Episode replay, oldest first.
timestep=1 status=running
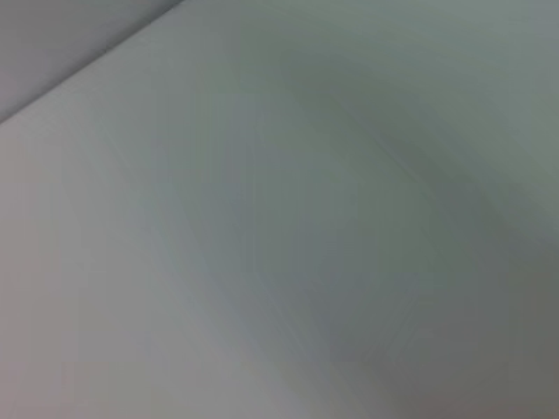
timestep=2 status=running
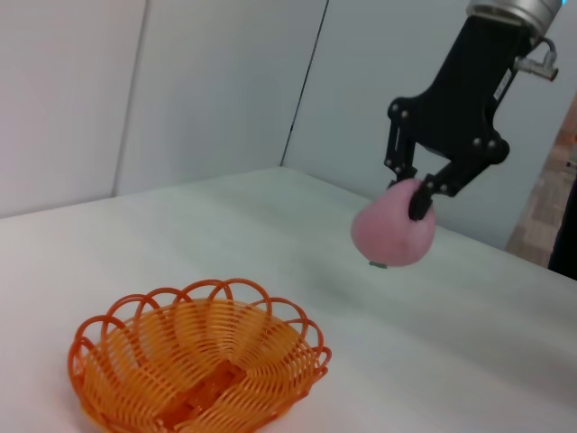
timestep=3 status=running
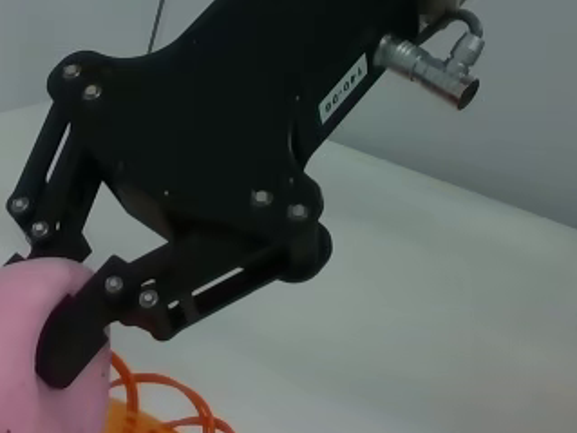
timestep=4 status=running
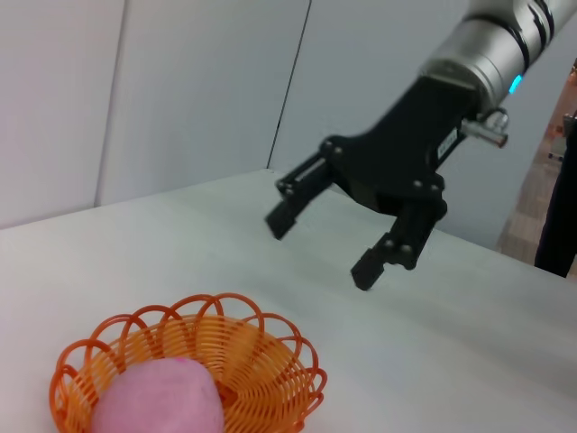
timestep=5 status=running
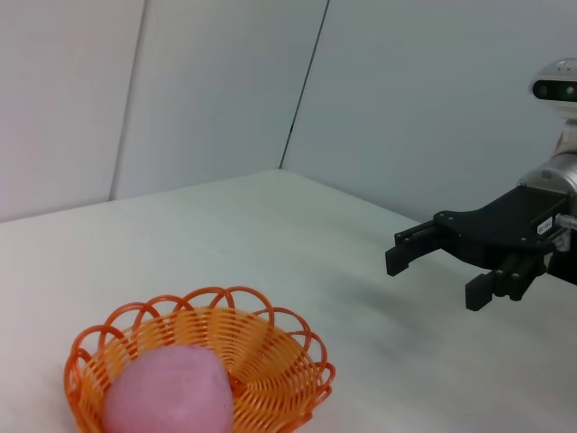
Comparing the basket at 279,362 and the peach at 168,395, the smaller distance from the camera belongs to the peach.
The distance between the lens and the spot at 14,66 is 16.7 in.
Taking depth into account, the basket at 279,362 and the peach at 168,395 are 4.5 in apart.
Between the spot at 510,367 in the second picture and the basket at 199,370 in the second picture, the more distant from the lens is the spot at 510,367 in the second picture.
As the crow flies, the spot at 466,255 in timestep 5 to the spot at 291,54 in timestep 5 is 19.1 in.
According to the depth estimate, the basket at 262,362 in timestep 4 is 13.9 in from the camera.
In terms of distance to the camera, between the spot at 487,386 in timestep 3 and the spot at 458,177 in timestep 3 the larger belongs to the spot at 458,177 in timestep 3.
